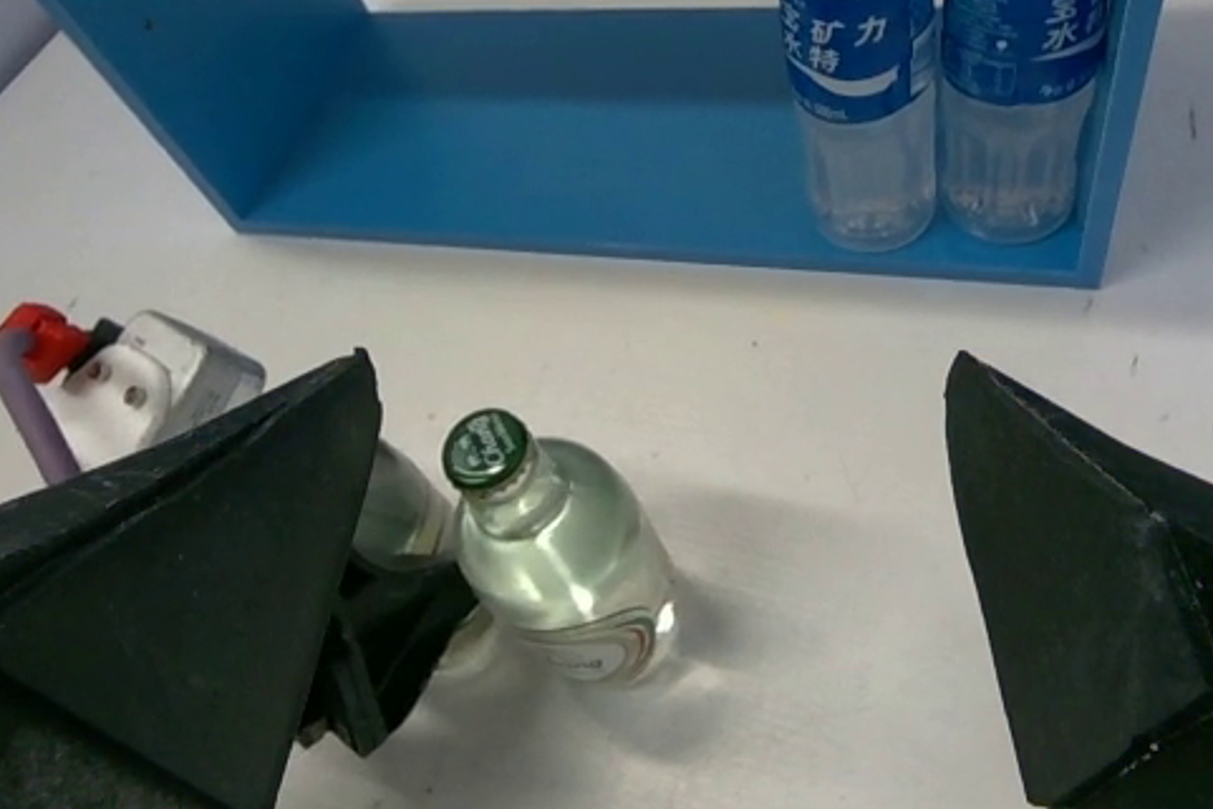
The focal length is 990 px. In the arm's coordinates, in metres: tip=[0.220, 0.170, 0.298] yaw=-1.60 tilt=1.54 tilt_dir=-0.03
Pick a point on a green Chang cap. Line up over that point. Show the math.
Green Chang cap: at (487, 444)
Where the gripper would land: (848, 778)
Offset right in the picture ≈ -0.084 m
Offset up in the picture ≈ 0.062 m
Picture right, in the arm's axes = (cos(yaw), sin(yaw)) = (cos(-1.60), sin(-1.60)) = (-0.029, -1.000)
Picture up, in the arm's axes = (-sin(yaw), cos(yaw)) = (1.000, -0.029)
Move = offset right * picture right + offset up * picture up = -0.084 * (-0.029, -1.000) + 0.062 * (1.000, -0.029) = (0.064, 0.082) m
New position = tip + move = (0.220, 0.170) + (0.064, 0.082) = (0.284, 0.252) m
Length of the move = sqrt(0.064^2 + 0.082^2) = 0.104 m
Already lined up (within 0.02 m)? 0.104 >= 0.02, so no
